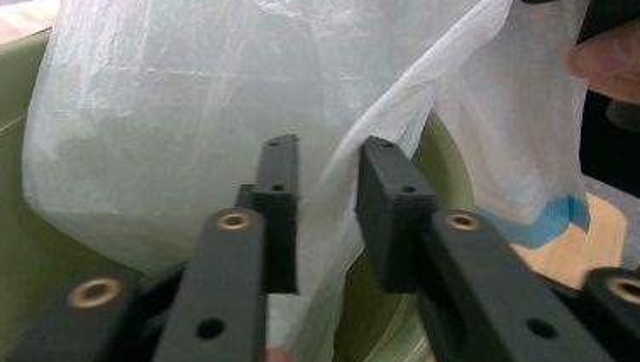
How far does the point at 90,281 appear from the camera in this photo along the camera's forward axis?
2.38 inches

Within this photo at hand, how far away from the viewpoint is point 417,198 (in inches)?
3.22

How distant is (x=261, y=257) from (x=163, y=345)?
0.02 meters

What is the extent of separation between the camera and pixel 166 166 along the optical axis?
0.16 metres

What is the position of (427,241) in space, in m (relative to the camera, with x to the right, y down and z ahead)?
(0.022, 0.012, 0.077)

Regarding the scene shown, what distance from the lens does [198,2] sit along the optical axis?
0.15 meters

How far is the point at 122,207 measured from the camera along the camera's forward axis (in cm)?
15.8

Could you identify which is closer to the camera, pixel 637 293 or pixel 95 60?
pixel 637 293

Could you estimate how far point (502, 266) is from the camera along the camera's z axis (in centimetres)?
6.4

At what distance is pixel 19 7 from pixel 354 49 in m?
2.60

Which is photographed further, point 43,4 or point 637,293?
point 43,4

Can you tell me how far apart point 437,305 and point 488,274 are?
0.72 inches

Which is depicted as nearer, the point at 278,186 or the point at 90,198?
the point at 278,186

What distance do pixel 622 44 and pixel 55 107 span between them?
0.750 feet

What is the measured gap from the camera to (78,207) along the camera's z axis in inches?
6.19

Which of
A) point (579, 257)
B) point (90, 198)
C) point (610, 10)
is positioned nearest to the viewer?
point (610, 10)

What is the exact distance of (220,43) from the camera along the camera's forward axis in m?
0.15

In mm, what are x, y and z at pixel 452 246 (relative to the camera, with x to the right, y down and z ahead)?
(24, 12, 68)

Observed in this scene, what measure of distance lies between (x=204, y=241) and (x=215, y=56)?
0.11 meters

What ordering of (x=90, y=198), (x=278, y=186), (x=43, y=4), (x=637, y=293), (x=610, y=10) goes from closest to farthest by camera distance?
(x=637, y=293), (x=278, y=186), (x=610, y=10), (x=90, y=198), (x=43, y=4)

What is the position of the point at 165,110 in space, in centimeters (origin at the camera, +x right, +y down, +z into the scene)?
(-6.6, -3.0, 15.3)

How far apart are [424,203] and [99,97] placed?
0.14m

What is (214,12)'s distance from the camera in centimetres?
15.2
